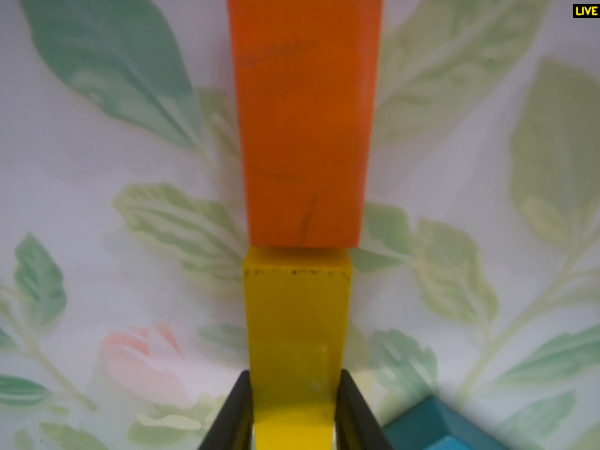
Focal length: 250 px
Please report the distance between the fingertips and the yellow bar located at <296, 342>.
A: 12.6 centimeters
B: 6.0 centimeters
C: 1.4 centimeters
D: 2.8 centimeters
D: 2.8 centimeters
